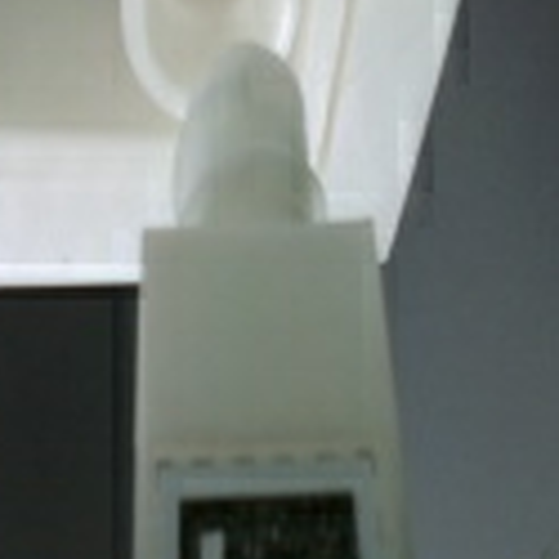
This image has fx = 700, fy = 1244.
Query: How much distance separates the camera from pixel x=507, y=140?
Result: 20.3 cm
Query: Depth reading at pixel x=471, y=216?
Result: 21.6 cm
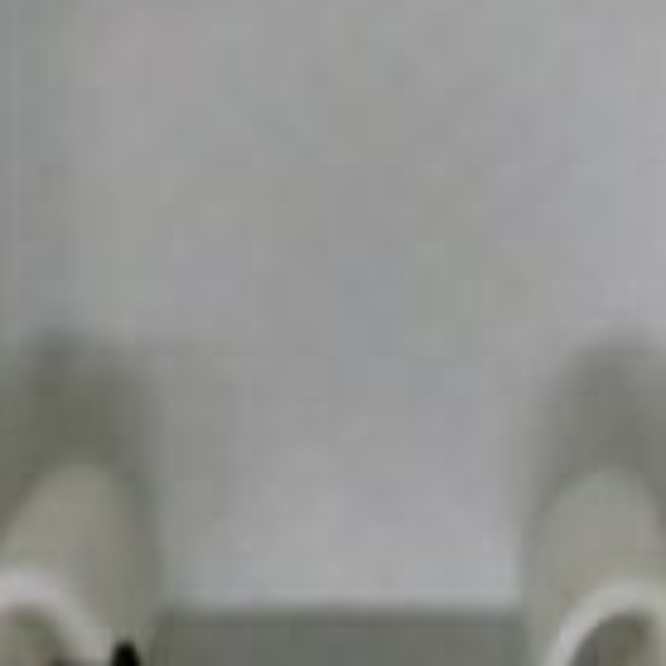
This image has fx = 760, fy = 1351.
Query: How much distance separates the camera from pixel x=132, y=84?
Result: 16.6 cm
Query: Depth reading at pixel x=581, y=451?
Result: 17.4 cm
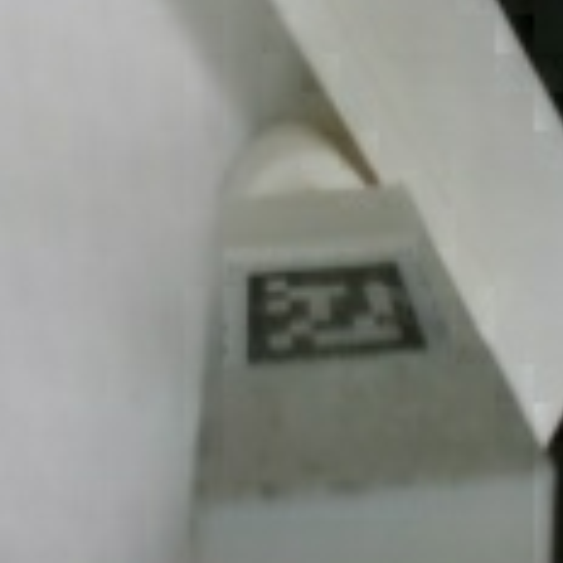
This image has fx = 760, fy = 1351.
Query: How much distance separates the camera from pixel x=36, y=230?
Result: 16.1 cm
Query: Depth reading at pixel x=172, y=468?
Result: 17.0 cm
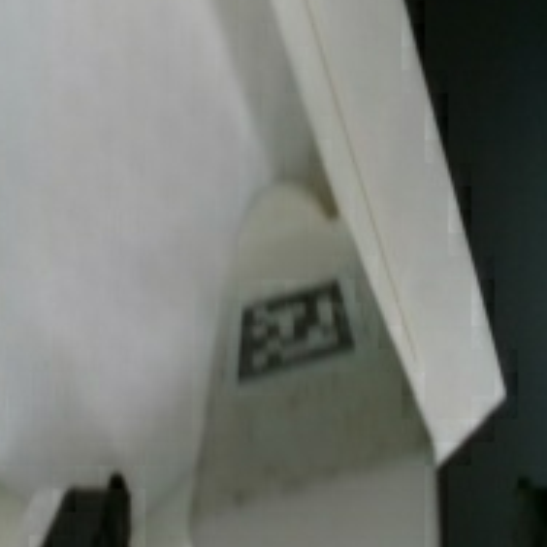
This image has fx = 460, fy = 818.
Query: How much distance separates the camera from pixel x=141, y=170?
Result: 14.2 cm
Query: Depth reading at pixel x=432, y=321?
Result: 12.6 cm
